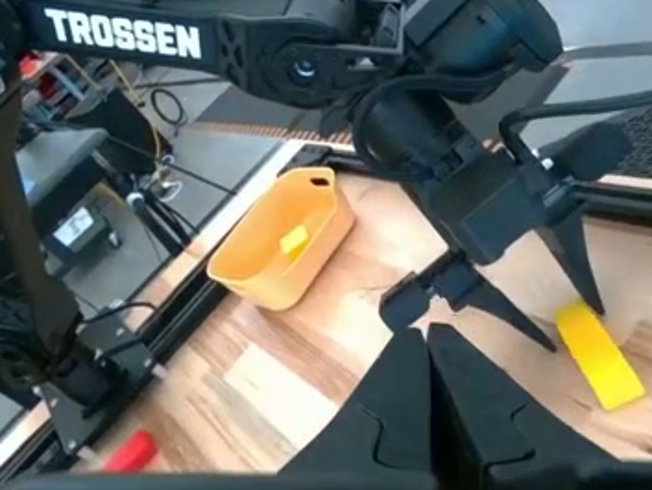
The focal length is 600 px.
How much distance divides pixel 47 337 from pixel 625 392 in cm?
49.7

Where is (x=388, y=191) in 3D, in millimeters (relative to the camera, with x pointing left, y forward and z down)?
(-69, 645, -58)

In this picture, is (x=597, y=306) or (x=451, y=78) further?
(x=597, y=306)

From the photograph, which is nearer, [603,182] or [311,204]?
[603,182]

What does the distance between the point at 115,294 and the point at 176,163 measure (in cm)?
125.3

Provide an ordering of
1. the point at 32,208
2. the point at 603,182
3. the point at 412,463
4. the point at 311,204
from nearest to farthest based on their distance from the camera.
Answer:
the point at 412,463 → the point at 603,182 → the point at 311,204 → the point at 32,208

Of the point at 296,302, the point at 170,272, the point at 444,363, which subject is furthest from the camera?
the point at 170,272

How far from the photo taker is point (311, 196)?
2.178 ft

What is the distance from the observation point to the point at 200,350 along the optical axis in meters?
0.644

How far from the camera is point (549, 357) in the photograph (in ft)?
1.265

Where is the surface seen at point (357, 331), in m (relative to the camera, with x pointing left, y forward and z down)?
(-0.028, 0.517, 0.075)

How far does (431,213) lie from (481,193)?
1.66 inches

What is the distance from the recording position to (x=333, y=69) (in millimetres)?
342

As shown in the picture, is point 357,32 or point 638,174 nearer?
point 357,32

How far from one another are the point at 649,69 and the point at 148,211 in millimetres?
1617

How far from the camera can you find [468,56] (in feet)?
1.074

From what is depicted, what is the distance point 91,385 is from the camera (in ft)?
2.065

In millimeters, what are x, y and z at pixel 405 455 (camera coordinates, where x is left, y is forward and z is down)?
(-8, 62, 22)

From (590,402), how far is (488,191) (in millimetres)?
142

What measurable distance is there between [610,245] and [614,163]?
0.089m

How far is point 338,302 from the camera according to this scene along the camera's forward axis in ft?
1.838

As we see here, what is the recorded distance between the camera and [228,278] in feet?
1.989

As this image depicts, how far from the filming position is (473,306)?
37.9 cm
